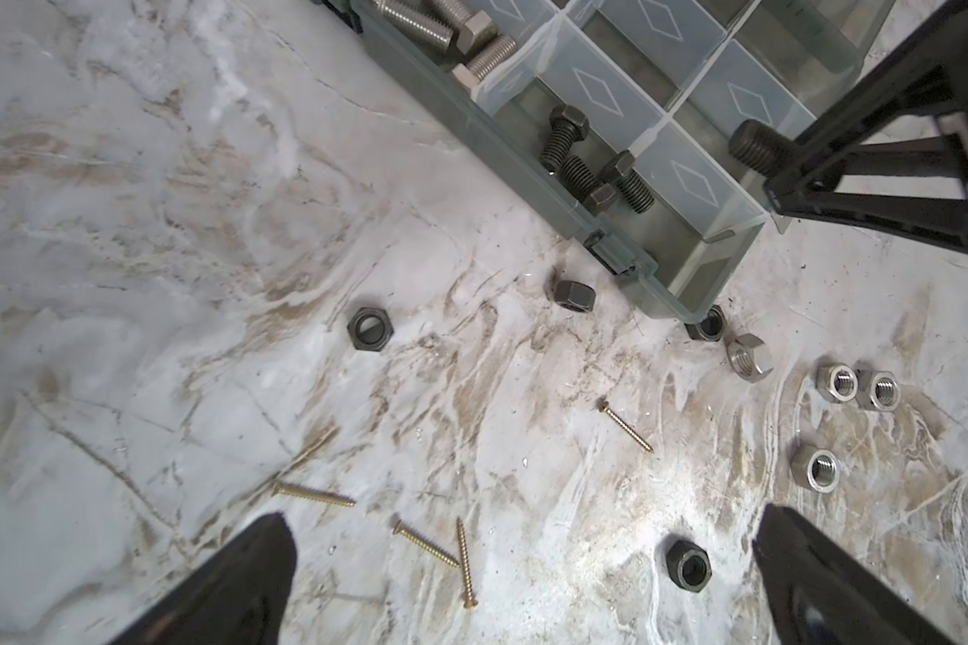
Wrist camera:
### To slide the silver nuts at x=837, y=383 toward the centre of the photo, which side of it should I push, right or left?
right

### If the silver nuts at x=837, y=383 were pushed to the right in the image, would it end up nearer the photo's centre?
no

